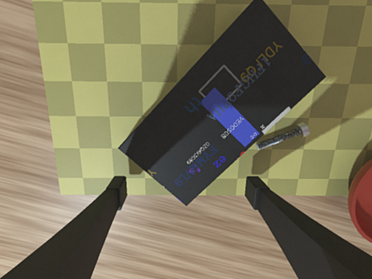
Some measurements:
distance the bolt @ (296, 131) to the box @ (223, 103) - 69 millimetres
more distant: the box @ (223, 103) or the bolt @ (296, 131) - the bolt
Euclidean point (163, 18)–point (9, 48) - 115 millimetres
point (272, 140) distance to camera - 162 millimetres
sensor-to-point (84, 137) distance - 160 millimetres
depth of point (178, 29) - 145 millimetres
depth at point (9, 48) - 140 millimetres
